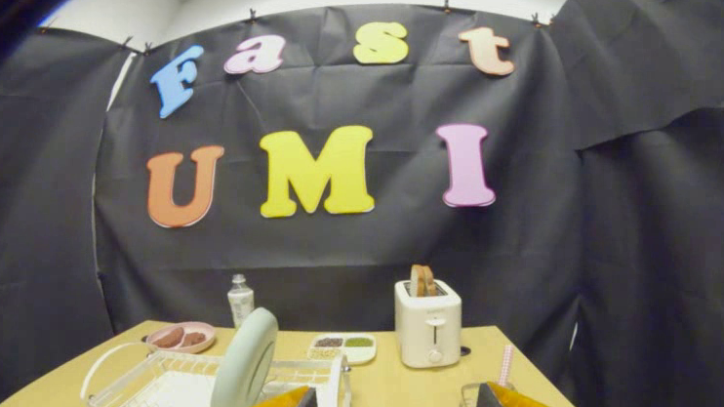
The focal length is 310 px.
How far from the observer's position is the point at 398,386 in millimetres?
487

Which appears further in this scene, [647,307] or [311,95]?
[311,95]

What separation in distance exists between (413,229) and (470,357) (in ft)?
1.572

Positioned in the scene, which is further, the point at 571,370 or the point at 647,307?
the point at 571,370

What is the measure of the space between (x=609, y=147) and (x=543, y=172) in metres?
0.273

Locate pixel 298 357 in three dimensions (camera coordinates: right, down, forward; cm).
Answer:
(-15.8, 39.3, 62.8)

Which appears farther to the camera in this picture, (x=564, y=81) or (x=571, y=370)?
(x=564, y=81)

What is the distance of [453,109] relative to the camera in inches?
40.49

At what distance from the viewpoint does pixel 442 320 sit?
562mm

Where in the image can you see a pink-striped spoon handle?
[505,364]

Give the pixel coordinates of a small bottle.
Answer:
[240, 299]

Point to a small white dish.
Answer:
[344, 345]

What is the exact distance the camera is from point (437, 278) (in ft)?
3.078

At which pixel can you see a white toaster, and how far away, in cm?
[428, 323], 56.2 cm

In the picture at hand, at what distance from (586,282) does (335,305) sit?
856 millimetres

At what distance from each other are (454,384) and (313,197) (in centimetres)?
71.7

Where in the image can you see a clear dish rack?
(159,396)

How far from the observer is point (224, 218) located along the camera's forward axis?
0.959 meters

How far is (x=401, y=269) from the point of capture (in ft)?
3.074

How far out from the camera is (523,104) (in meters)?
1.002

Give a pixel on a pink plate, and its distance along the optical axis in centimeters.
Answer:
(182, 336), 73.5 centimeters

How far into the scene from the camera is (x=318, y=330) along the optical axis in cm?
90.6

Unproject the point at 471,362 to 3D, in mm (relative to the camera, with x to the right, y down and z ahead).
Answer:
(231, 383, 557)
